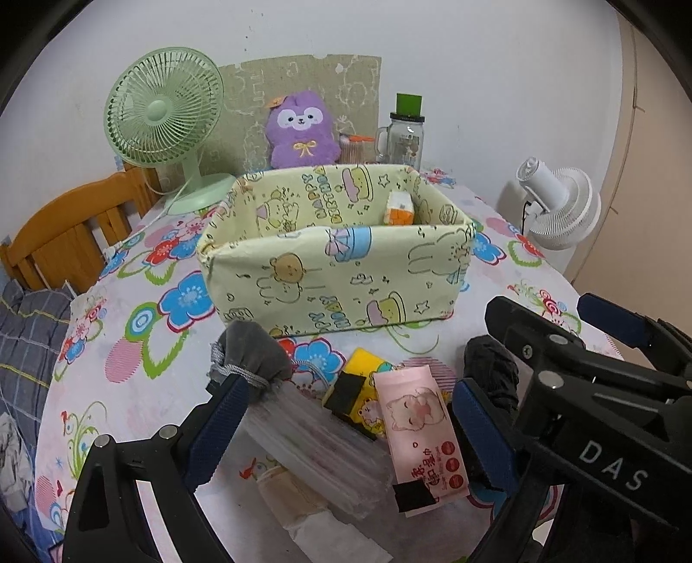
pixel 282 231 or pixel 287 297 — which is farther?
pixel 282 231

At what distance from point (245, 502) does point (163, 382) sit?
0.126 metres

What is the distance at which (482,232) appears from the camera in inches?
14.19

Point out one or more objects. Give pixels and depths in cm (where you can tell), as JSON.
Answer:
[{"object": "yellow-black pack", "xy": [358, 389], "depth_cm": 16.5}, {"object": "wooden chair", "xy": [73, 225]}, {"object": "purple plush", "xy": [302, 129], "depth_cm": 42.7}, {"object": "black crumpled bag", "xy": [491, 372], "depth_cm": 16.4}, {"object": "yellow cartoon fabric box", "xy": [341, 277], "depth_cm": 17.5}, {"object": "pink wipes packet", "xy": [421, 433], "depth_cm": 13.5}]

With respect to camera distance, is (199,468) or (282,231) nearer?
(199,468)

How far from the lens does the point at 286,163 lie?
446mm

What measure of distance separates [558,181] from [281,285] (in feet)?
2.597

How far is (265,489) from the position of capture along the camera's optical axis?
0.417 ft

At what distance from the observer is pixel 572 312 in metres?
0.246

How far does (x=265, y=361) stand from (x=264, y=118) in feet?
1.851

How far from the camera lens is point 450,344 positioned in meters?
0.220

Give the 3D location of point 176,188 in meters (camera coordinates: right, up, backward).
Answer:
(-0.438, 0.291, -0.525)

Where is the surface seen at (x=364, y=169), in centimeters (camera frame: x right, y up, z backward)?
(1.8, 14.6, -26.7)

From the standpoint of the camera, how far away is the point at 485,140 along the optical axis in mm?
587

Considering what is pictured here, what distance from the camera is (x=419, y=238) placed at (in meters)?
0.164

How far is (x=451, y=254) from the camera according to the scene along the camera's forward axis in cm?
17.8

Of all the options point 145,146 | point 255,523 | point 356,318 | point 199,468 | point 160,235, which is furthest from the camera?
point 160,235

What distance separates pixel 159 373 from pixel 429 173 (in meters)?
0.623
